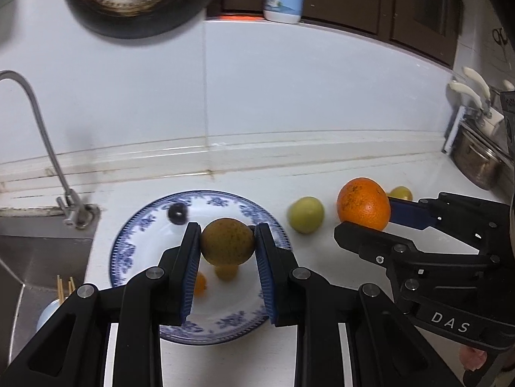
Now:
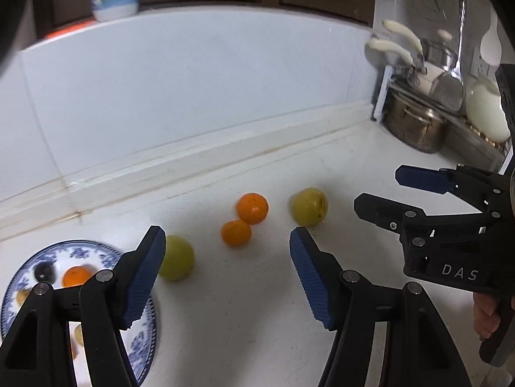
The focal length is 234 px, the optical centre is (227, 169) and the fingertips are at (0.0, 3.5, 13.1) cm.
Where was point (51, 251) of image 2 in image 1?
[185, 196]
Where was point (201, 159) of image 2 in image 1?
[320, 151]
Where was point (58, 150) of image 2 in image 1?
[213, 112]
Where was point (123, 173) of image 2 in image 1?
[262, 146]
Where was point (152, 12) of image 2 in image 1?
[307, 25]
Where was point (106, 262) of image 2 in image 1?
[245, 213]
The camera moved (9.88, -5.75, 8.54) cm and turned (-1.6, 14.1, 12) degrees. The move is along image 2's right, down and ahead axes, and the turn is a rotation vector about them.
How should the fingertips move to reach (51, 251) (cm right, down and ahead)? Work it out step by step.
In image 1: (185, 196)
Lens distortion: too large to triangulate
Depth by eye ≈ 23.1 cm
Right of the camera ≈ -23.3 cm
Down from the camera ≈ 10.8 cm
Offset = (right, down, depth) - fingertips = (-23.3, 10.8, 23.1) - (0.0, 3.5, 13.1) = (-23.3, 7.3, 10.0) cm
Would closing now pinch that exact spot? no
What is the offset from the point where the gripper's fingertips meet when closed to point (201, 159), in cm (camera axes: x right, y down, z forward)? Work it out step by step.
In image 1: (320, 151)
Lens distortion: too large to triangulate
Depth by eye ≈ 36.2 cm
Right of the camera = (x - centre x) * depth / focal length = (201 - 227) * 36.2 / 234 = -4.0 cm
Down from the camera = (y - centre y) * depth / focal length = (159 - 169) * 36.2 / 234 = -1.5 cm
Offset = (right, down, depth) - fingertips = (-4.0, -1.5, 36.2) - (0.0, 3.5, 13.1) = (-4.0, -5.0, 23.1) cm
Would closing now pinch that exact spot? no
